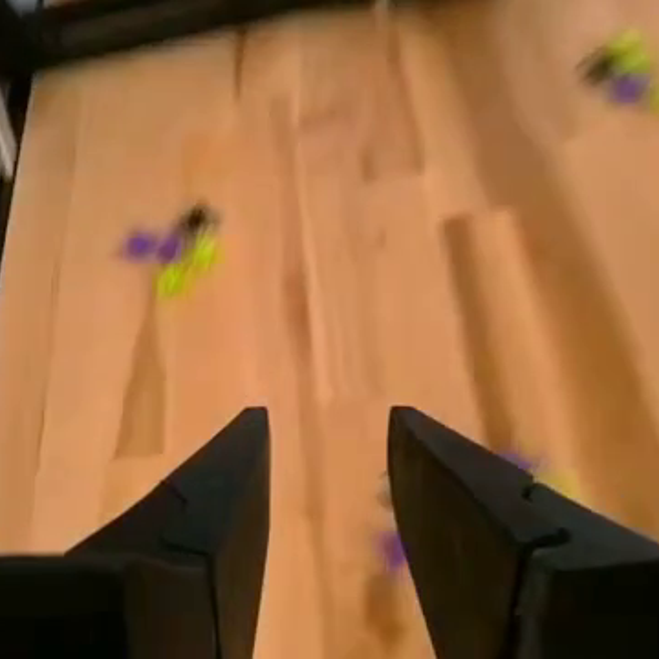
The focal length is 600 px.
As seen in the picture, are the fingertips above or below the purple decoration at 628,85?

The fingertips appear below the purple decoration at 628,85 in the picture.

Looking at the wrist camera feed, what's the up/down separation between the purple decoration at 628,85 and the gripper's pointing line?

0.070 meters up in the wrist view.

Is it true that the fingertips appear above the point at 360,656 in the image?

Yes.

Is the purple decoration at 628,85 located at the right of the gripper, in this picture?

yes

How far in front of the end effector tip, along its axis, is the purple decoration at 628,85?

About 0.334 meters, forward only.

